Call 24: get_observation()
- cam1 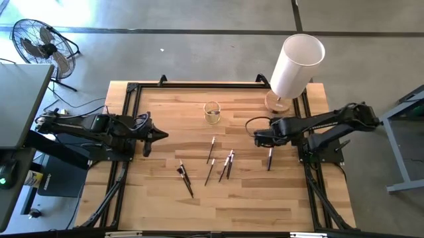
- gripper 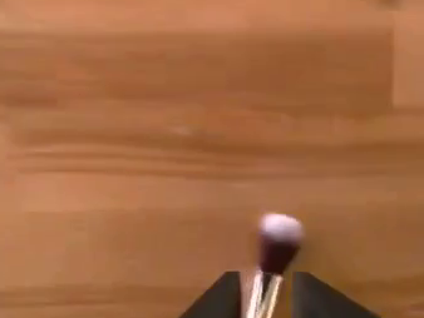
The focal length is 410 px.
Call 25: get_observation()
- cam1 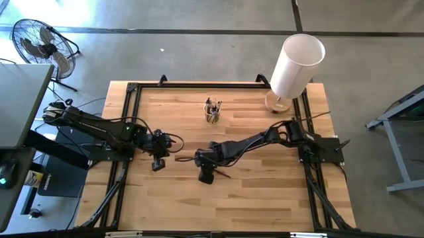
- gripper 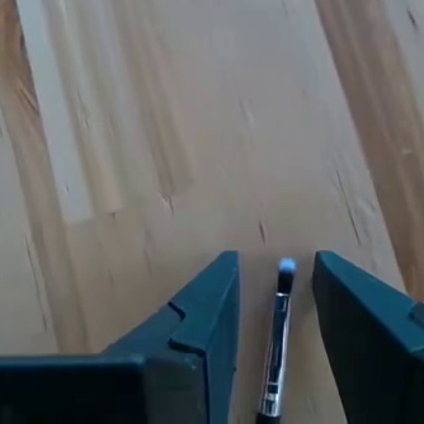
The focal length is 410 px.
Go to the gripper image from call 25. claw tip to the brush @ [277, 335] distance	2 centimeters
